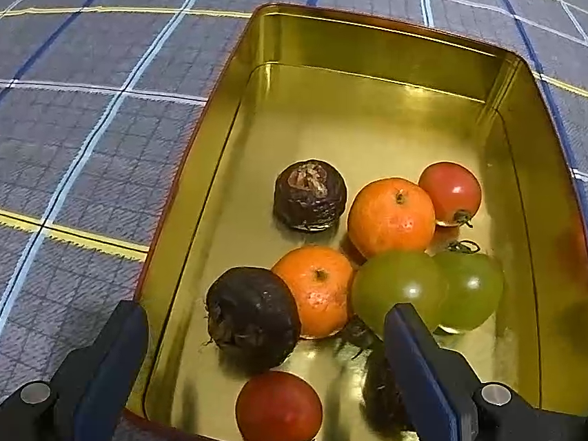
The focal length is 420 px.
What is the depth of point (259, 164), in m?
0.229
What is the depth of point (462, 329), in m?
0.157
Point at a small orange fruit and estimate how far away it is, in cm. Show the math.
Pixel: (317, 276)
Opposite edges: (302, 246), (340, 329)
Span in pixels = sqrt((340 - 302)^2 + (329 - 246)^2) = 91 px
True span ≈ 3.6 cm
Depth = focal length * true span / span in pixels = 420 * 3.6 / 91 = 16.6 cm
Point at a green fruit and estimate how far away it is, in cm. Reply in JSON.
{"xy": [398, 276], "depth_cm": 14.3}
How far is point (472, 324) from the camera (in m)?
0.155
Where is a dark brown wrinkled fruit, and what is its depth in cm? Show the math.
Pixel: (252, 307)
Opposite edges: (240, 266), (264, 370)
Span in pixels = sqrt((264 - 240)^2 + (370 - 266)^2) = 107 px
True span ≈ 3.9 cm
Depth = focal length * true span / span in pixels = 420 * 3.9 / 107 = 15.3 cm
